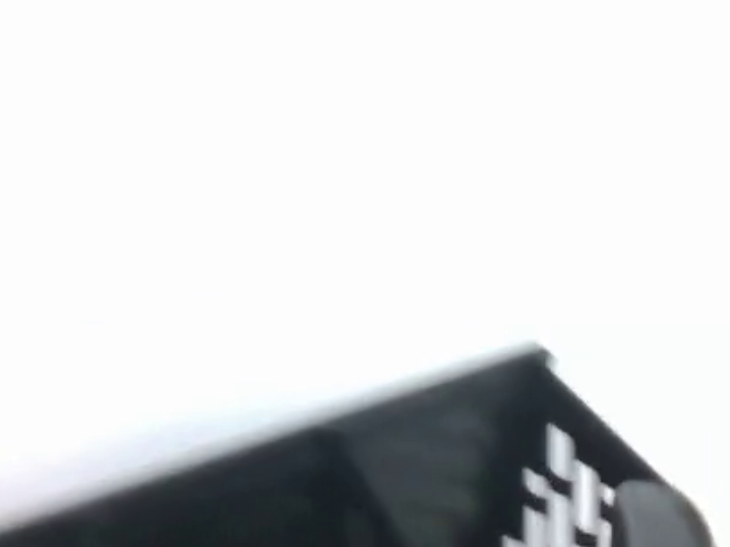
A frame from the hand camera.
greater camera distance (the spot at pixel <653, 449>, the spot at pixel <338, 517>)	The spot at pixel <653, 449>
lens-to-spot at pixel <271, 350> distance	36 cm
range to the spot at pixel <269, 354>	36 cm
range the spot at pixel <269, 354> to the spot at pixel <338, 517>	7 cm
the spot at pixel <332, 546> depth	38 cm
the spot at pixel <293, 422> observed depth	37 cm
